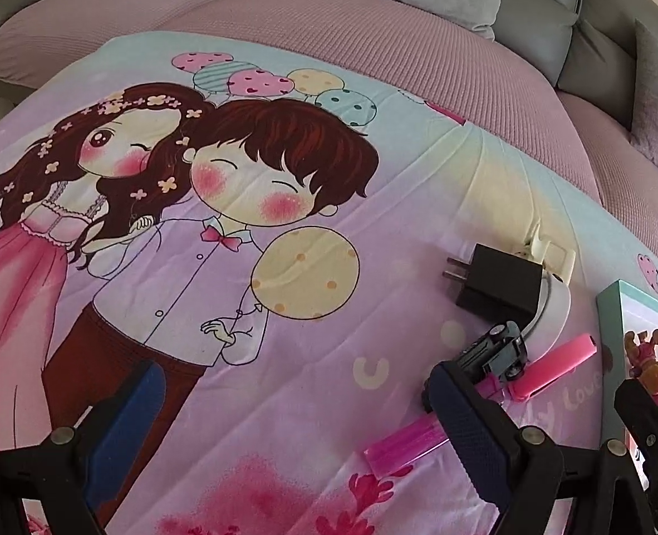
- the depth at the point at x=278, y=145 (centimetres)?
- 24.5 cm
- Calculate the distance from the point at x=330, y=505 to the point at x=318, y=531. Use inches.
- 0.6 in
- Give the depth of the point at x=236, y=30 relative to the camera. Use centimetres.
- 38.9 cm
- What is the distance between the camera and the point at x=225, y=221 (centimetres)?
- 20.9 cm
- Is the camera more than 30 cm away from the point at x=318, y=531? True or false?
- False
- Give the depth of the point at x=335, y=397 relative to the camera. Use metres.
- 0.168 m
